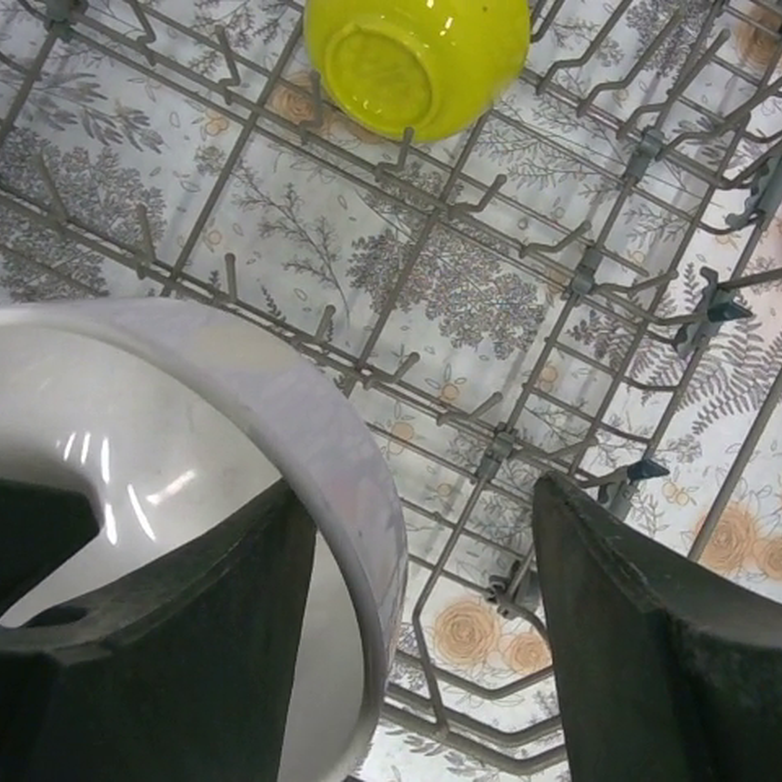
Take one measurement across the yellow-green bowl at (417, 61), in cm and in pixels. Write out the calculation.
True size ≈ 9.7 cm
Edges: (316, 71), (520, 71)
Size in pixels = 520 - 316 = 204 px
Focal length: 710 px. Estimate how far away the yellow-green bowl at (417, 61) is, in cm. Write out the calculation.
Depth = focal length * true size / size in pixels = 710 * 9.7 / 204 = 33.8 cm
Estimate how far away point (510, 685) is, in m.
0.429
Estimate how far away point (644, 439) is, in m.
0.400
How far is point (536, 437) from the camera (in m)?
0.428
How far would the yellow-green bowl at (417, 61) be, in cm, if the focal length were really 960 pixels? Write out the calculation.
Depth = focal length * true size / size in pixels = 960 * 9.7 / 204 = 45.6 cm
